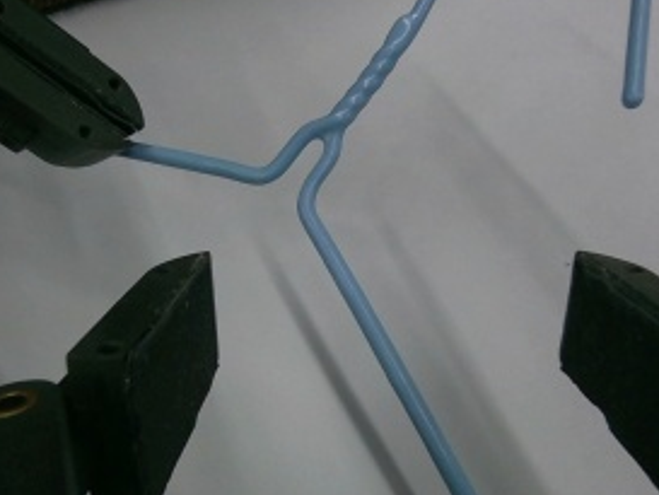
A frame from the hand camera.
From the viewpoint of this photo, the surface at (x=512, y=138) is 0.182 m away.
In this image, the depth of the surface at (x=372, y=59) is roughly 0.201 m.
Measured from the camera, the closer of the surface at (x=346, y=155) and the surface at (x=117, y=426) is the surface at (x=117, y=426).
